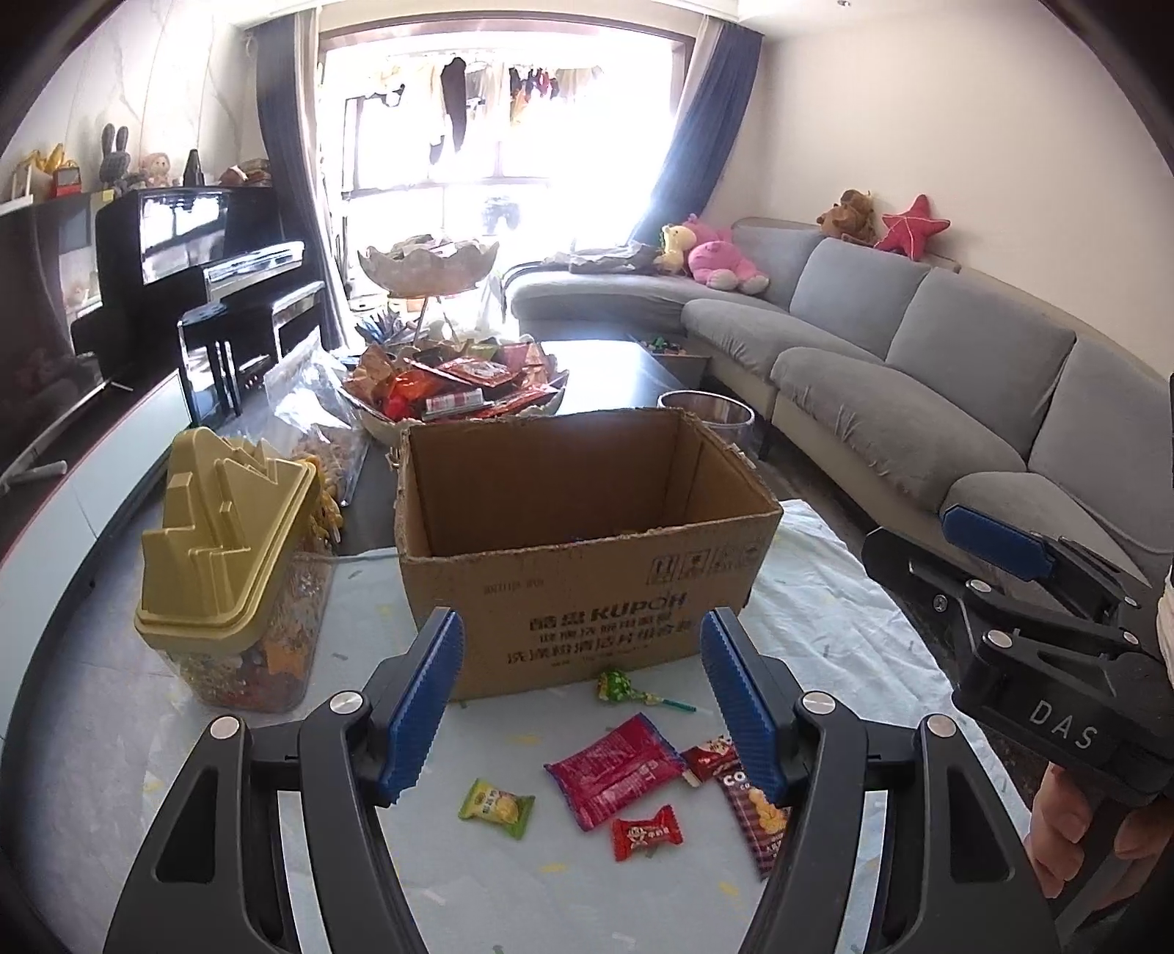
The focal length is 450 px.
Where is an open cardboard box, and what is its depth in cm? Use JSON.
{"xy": [587, 586], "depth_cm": 25.2}
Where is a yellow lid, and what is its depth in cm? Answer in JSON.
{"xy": [228, 573], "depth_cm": 22.3}
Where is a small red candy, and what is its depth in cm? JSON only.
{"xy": [646, 831], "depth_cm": 21.7}
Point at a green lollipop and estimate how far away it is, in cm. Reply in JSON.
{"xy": [615, 687], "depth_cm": 30.0}
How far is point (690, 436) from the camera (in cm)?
36.7
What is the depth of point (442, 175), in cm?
312.5
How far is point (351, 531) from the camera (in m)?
0.45
